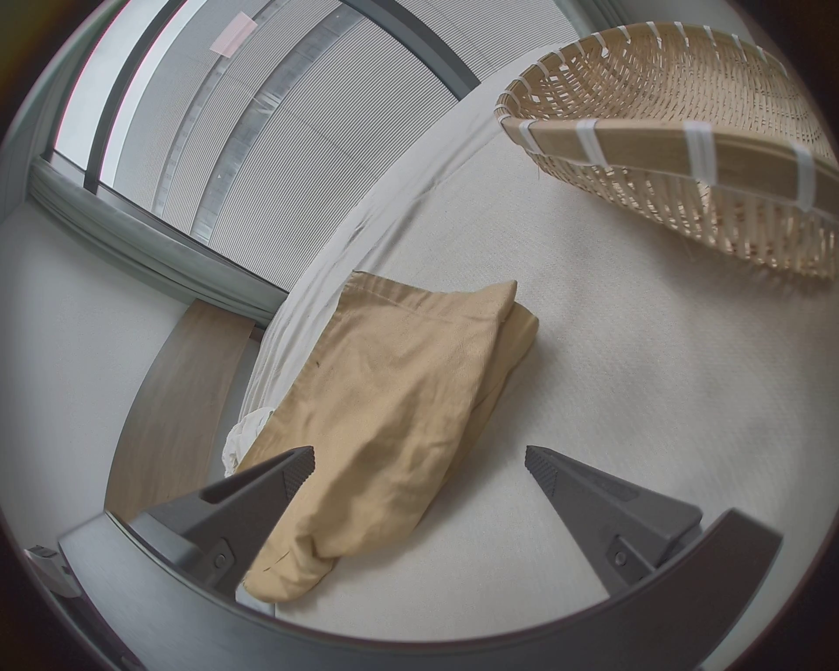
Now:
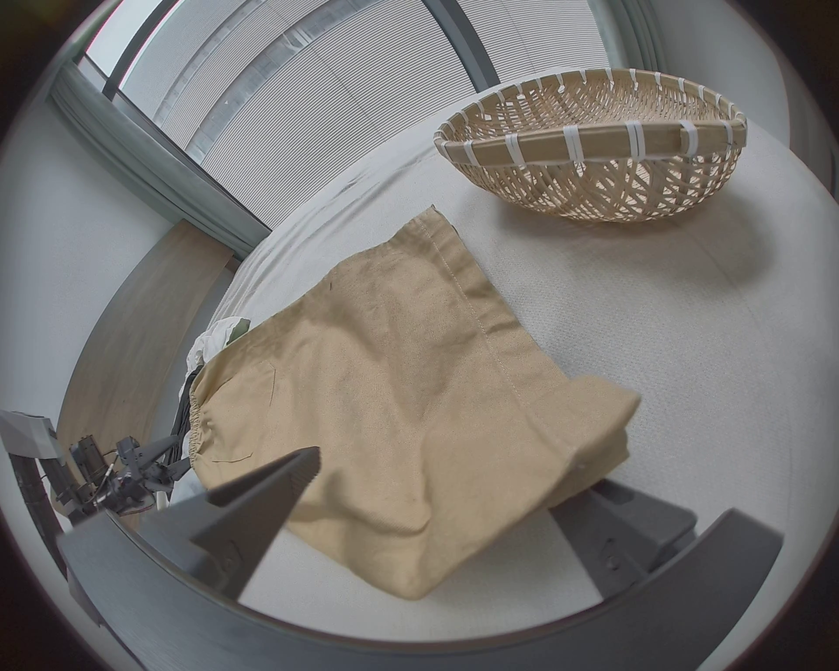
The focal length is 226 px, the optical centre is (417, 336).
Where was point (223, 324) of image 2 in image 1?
[253, 420]
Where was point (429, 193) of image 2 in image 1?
[480, 222]
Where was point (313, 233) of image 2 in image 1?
[330, 299]
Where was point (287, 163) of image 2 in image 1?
[288, 223]
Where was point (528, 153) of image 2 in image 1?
moved
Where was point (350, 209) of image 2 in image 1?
[367, 262]
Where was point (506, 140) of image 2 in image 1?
moved
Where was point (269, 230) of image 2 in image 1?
[286, 292]
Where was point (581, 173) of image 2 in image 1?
moved
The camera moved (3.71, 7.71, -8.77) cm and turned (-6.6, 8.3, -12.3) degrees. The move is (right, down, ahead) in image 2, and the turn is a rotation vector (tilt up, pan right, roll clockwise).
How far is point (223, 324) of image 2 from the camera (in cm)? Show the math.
Same point in image 1: (253, 420)
Lens distortion: too large to triangulate
Estimated depth ≈ 44.8 cm
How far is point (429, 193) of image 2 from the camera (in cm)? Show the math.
Same point in image 1: (480, 222)
Lens distortion: too large to triangulate
Estimated depth ≈ 27.0 cm
